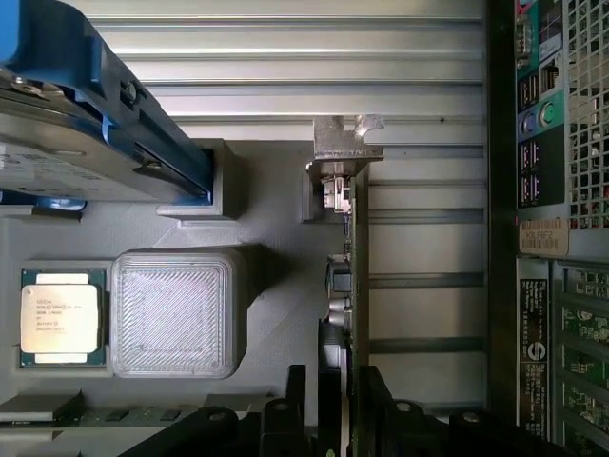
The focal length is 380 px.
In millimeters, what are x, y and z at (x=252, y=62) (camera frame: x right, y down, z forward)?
(-31, -105, 230)

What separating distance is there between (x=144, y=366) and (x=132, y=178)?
0.292 ft

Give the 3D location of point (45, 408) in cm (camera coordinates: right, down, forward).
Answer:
(-13.7, 9.3, 19.6)

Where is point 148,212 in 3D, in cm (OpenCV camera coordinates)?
(-9.1, -1.2, 21.9)

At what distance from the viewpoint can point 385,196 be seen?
228mm

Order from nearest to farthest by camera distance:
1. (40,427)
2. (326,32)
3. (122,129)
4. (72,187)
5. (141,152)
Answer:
1. (122,129)
2. (141,152)
3. (72,187)
4. (40,427)
5. (326,32)

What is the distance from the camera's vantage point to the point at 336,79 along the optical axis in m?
0.230

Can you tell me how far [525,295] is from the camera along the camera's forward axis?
0.211 meters

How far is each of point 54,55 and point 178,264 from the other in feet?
0.147

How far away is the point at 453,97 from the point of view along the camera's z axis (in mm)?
229

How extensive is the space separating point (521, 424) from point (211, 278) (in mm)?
217

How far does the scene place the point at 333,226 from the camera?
0.221m

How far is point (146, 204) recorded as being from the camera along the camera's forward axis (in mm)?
218

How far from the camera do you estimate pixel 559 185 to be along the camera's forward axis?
177 millimetres

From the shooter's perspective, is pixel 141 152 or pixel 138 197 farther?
pixel 138 197

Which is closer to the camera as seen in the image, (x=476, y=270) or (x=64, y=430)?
(x=64, y=430)

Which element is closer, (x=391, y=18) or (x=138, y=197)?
(x=138, y=197)

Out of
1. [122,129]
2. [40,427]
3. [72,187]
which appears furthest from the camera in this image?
[40,427]

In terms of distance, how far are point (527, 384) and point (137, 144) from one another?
0.759ft

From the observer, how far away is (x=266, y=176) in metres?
0.222

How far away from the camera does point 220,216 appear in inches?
7.64

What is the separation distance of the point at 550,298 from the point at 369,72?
16.9cm

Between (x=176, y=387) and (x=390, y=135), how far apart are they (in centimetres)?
19.6
